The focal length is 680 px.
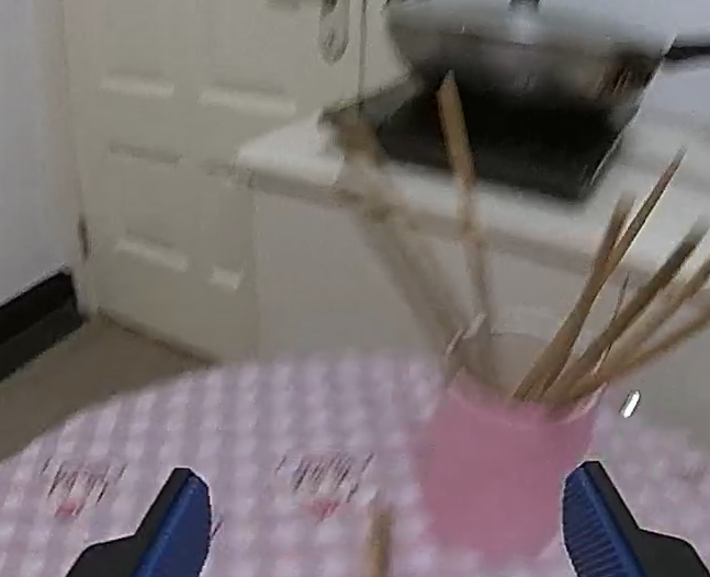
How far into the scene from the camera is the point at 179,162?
142.5cm

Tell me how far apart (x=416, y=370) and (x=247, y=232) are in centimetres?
29.7

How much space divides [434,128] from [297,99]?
1.979ft

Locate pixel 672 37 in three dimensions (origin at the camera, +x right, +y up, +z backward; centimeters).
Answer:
(44.3, 35.8, -83.9)

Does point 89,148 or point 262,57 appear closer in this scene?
point 262,57

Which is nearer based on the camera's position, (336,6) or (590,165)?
(590,165)

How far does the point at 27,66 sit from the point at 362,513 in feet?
5.05

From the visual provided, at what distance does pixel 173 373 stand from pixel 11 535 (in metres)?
1.29

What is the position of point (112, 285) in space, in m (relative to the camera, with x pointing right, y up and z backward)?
(-0.650, 0.010, -1.746)

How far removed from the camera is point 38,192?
1644mm

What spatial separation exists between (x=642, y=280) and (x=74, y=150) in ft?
4.83

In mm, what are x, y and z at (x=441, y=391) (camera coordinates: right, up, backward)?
(42, -49, -324)

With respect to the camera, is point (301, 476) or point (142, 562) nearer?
point (142, 562)

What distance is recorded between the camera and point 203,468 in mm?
399

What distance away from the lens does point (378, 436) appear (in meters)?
0.43

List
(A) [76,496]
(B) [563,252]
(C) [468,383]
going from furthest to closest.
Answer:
(B) [563,252]
(A) [76,496]
(C) [468,383]

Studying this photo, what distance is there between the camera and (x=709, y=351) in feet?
1.67

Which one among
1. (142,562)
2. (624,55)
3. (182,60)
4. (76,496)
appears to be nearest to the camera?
(142,562)

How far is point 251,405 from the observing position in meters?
0.45

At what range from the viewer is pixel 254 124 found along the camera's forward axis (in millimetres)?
1277

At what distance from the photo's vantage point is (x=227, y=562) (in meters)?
0.34

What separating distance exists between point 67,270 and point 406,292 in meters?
1.44

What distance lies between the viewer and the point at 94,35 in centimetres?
139.6
